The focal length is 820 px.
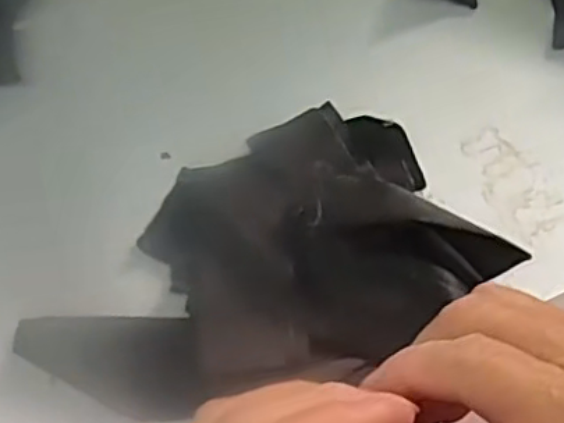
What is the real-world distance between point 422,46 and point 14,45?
24.8 cm

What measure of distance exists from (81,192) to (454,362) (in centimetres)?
31.0

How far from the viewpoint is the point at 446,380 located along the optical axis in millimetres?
212

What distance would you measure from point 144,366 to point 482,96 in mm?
243

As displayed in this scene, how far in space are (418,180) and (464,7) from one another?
4.94 inches

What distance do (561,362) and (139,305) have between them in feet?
0.881

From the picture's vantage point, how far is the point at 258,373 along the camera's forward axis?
0.401 m

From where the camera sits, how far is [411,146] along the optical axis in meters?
0.459

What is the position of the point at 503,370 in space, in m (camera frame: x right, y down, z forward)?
(0.057, 0.041, 0.204)

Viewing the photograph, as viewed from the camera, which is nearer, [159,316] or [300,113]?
[159,316]

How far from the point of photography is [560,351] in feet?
0.686

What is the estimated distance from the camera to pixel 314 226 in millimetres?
402

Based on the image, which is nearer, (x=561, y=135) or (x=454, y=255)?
(x=454, y=255)

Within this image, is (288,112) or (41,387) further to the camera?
(288,112)

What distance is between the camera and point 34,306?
442 millimetres

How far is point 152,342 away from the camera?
42.5 cm

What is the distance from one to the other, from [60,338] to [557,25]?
0.335m

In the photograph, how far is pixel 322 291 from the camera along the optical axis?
0.401m

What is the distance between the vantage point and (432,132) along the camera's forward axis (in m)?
0.465

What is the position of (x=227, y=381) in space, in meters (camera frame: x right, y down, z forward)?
(-0.026, 0.084, 0.406)

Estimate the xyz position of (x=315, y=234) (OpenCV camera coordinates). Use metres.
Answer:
(0.017, 0.011, 0.403)
